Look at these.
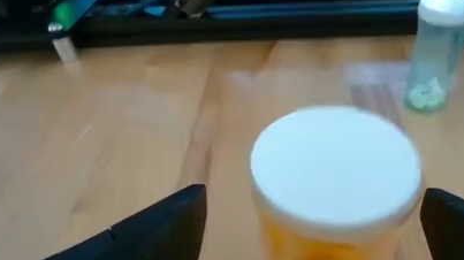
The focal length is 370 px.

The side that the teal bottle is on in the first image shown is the right.
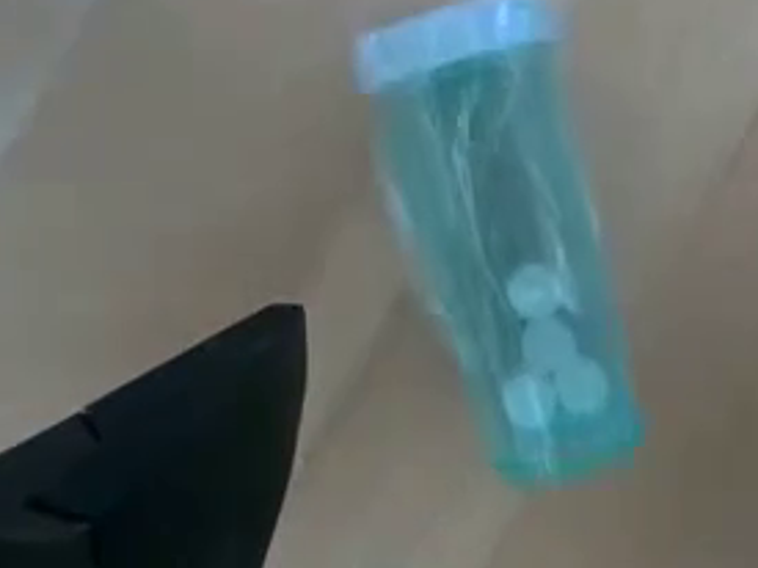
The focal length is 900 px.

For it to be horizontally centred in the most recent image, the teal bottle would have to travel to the left.
